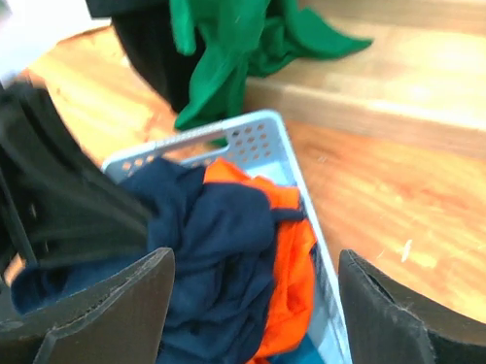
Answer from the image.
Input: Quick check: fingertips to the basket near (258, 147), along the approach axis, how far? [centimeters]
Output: 27.5 cm
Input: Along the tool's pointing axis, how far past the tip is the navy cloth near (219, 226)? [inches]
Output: 3.5 in
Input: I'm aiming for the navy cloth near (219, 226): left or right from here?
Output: left
